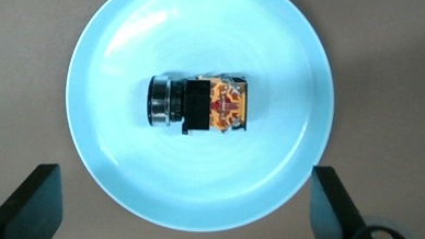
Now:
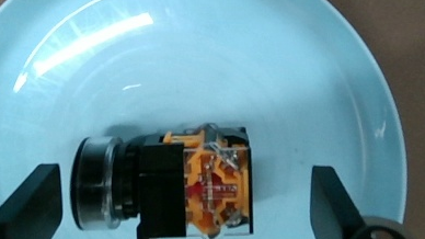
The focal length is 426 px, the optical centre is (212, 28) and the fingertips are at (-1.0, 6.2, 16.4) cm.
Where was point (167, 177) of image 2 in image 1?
[200, 97]
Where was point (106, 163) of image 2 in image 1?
[167, 90]
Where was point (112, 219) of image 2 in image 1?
[169, 120]
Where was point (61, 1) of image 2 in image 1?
out of view
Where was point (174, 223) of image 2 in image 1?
[203, 122]
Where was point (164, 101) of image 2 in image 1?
[198, 58]
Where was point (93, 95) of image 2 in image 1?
[156, 53]
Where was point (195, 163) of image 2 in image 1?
[216, 90]
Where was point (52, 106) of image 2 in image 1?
[131, 58]
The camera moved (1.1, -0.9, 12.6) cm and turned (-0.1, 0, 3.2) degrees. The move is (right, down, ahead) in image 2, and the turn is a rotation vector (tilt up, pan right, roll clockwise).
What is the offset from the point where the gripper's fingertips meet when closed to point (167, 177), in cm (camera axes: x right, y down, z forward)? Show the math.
In image 1: (200, 97)
Lens distortion: small
Corrected for the turn = (200, 97) rotated by (0.1, 0, -3.2) degrees = (204, 97)
Disparity in y = 97 - 177 = -80 px
Pixels from centre = 97 - 28 = 69 px
Depth = (focal length * move down - pixels from centre * move ahead) / disparity = (426 * (-0.9) - 69 * 12.6) / (-80) = (-383.4 - 869.4) / (-80) = -1252.8 / (-80) = 15.7 cm
Right of the camera = (x - centre x) * depth / focal length = (167 - 212) * 15.7 / 426 = -1.7 cm
Down from the camera = (y - centre y) * depth / focal length = (177 - 28) * 15.7 / 426 = 5.5 cm
Offset = (right, down, depth) - fingertips = (-1.7, 5.5, 15.7) - (-1.0, 6.2, 16.4) = (-0.7, -0.7, -0.7) cm
Between the fingers? yes
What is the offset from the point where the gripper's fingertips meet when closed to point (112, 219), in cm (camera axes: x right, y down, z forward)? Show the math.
In image 1: (169, 120)
Lens distortion: small
Corrected for the turn = (169, 120) rotated by (0.1, 0, -3.2) degrees = (174, 121)
Disparity in y = 121 - 219 = -98 px
Pixels from centre = 121 - 28 = 93 px
Depth = (focal length * move down - pixels from centre * move ahead) / disparity = (426 * (-0.9) - 93 * 12.6) / (-98) = (-383.4 - 1171.8) / (-98) = -1555.2 / (-98) = 15.9 cm
Right of the camera = (x - centre x) * depth / focal length = (112 - 212) * 15.9 / 426 = -3.7 cm
Down from the camera = (y - centre y) * depth / focal length = (219 - 28) * 15.9 / 426 = 7.1 cm
Offset = (right, down, depth) - fingertips = (-3.7, 7.1, 15.9) - (-1.0, 6.2, 16.4) = (-2.7, 0.9, -0.5) cm
Between the fingers? maybe
